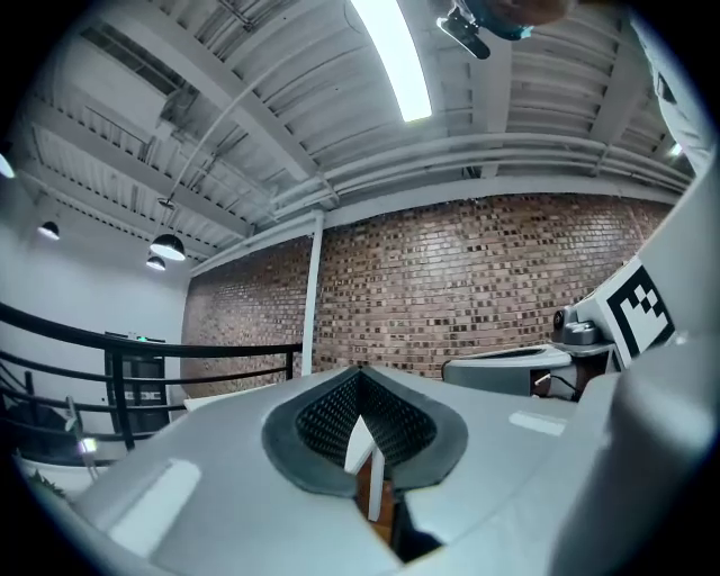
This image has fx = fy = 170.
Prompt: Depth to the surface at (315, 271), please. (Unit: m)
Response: About 1.77 metres.

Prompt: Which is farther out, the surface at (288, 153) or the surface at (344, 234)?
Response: The surface at (344, 234).

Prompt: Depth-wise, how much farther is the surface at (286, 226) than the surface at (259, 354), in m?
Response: About 0.95 metres.

